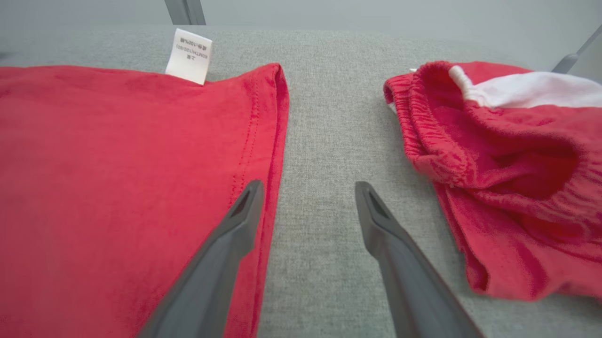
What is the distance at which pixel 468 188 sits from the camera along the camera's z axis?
110 millimetres

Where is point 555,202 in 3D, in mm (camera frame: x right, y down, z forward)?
(88, 12, 77)

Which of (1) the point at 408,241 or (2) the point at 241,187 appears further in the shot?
(2) the point at 241,187

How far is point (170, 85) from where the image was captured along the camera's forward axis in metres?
0.16

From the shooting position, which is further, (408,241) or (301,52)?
(301,52)

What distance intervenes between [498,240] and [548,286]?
2.3 centimetres

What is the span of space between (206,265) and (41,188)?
121mm

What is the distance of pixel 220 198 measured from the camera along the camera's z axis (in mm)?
116

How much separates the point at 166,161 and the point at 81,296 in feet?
0.23

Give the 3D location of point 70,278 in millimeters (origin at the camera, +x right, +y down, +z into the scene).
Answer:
(-96, 46, 92)

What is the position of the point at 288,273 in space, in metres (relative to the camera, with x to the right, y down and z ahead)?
(-0.006, 0.045, 0.100)

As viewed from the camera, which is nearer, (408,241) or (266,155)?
(408,241)

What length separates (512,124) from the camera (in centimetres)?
10.1

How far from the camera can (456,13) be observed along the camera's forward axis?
50.5cm

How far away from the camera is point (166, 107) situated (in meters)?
0.15

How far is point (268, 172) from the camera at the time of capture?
124 millimetres

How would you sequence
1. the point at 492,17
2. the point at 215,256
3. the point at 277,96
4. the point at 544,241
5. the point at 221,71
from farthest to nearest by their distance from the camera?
1. the point at 492,17
2. the point at 221,71
3. the point at 277,96
4. the point at 544,241
5. the point at 215,256

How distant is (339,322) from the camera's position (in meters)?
0.09

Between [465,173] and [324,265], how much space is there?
0.08 meters

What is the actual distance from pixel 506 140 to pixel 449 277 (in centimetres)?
6.8

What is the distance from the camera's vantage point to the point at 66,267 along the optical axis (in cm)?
9.4

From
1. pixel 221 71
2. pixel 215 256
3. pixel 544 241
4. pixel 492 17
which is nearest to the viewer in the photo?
pixel 215 256
